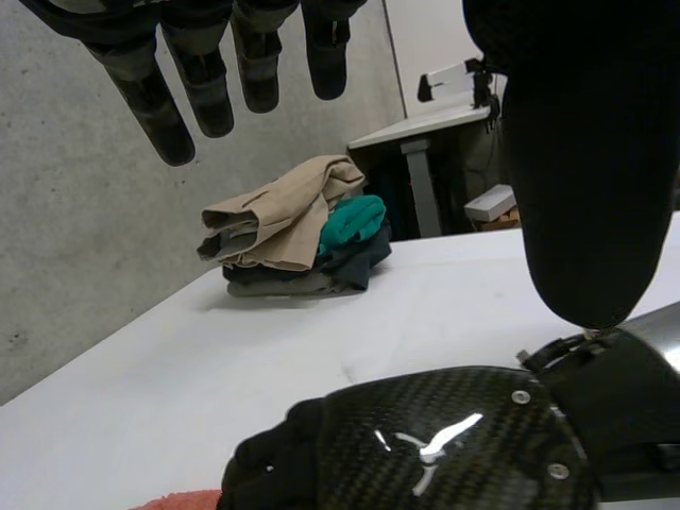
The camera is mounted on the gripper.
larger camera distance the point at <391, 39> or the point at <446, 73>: the point at <391, 39>
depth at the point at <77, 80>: 72.6 cm
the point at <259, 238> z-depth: 57.5 cm
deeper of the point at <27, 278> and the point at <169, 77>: the point at <169, 77>
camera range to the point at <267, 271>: 64.9 cm
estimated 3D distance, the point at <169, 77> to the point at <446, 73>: 135.7 cm
